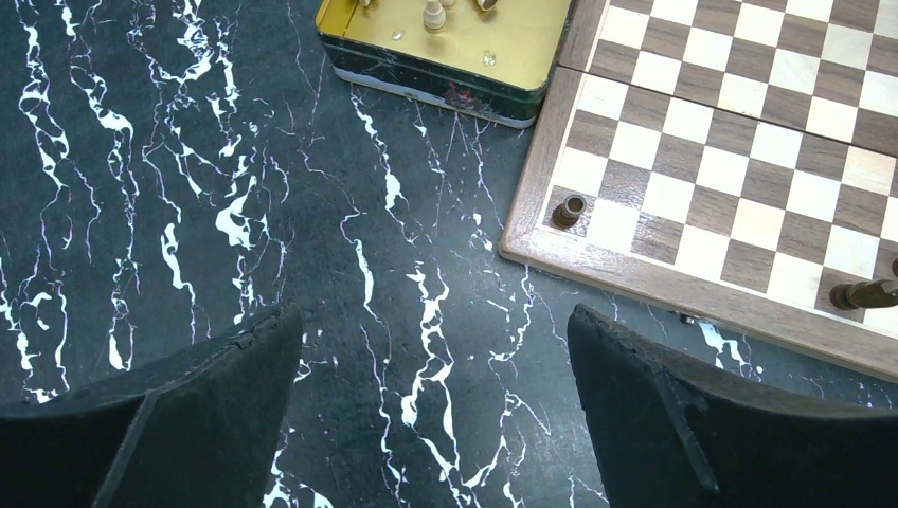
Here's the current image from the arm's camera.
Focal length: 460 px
What side-to-side motion aligns the claw with the checked wooden board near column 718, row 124 (meters)? Just the number. Count right as positive.
Answer: 0.197
What is the projected distance from the fingertips to the checked wooden board along the approach direction (meters)? Just the number.
Answer: 0.194
